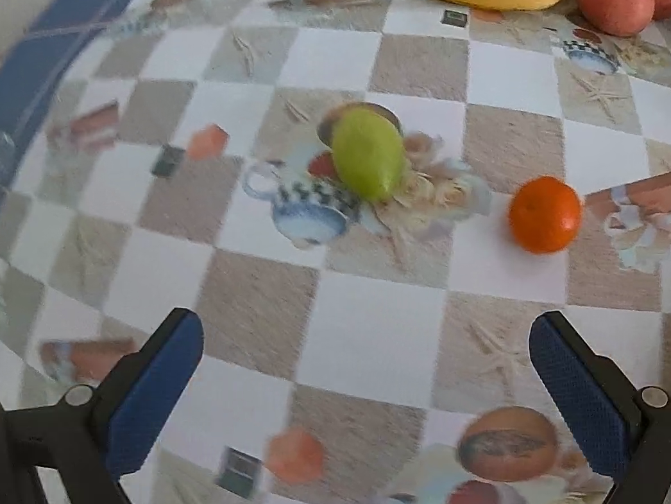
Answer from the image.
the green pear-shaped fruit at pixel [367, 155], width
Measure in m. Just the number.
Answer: 0.044
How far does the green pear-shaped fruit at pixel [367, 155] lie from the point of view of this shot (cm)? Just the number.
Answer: 20.0
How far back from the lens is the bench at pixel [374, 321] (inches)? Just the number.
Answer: 7.6
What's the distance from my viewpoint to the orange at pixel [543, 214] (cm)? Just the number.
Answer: 17.6
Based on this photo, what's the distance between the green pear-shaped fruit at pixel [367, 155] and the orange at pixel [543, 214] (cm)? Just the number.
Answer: 9.3
